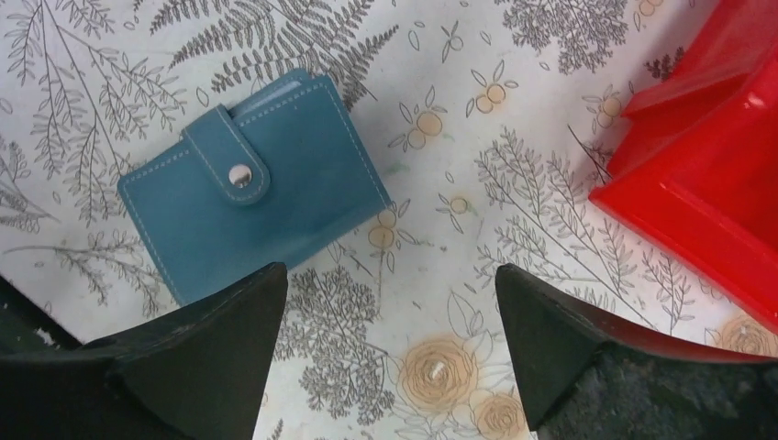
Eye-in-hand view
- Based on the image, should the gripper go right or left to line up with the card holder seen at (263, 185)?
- Left.
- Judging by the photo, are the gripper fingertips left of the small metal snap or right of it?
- Right.
